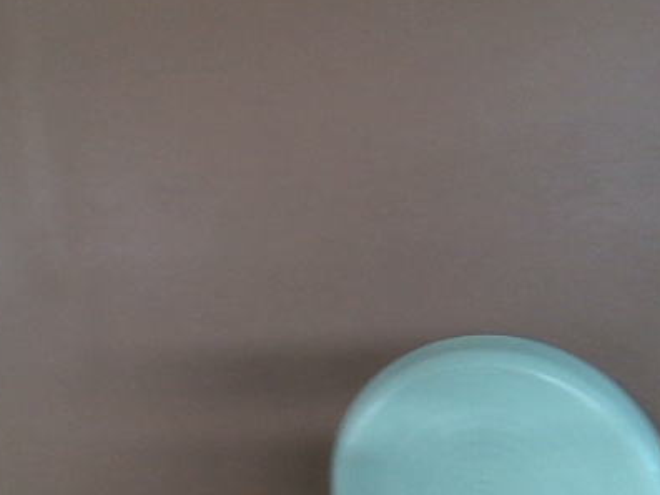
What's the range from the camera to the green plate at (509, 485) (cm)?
32.8 cm.
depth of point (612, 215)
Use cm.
33.8 cm.
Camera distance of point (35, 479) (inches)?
17.4 in.
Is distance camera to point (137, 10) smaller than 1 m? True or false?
True.
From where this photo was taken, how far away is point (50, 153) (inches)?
17.2 in.
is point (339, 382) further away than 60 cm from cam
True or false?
False.
